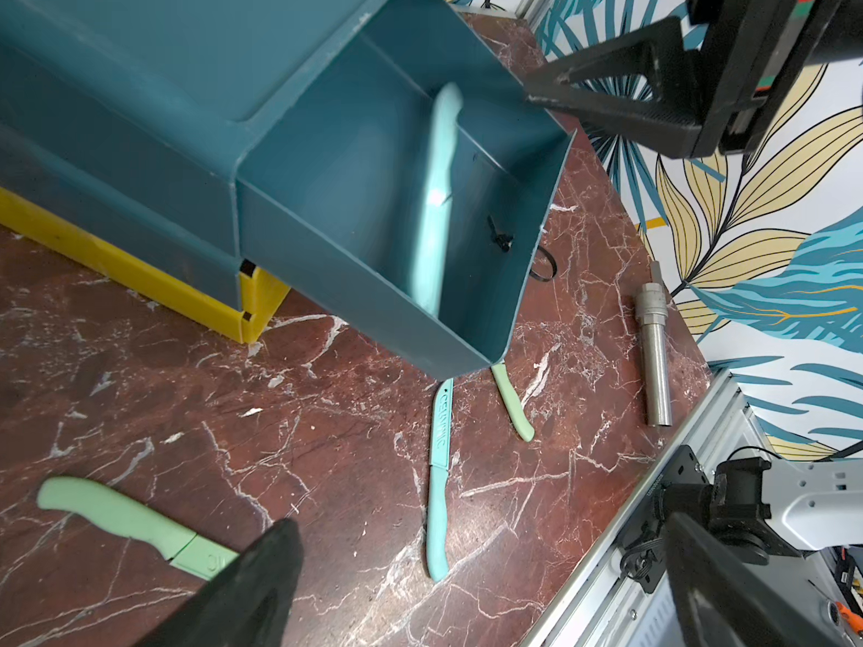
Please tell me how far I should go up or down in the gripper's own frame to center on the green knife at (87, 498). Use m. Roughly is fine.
It's 0.11 m down.
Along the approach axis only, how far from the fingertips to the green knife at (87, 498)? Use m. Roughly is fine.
The green knife at (87, 498) is 0.10 m ahead.
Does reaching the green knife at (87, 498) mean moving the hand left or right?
Easy: left.
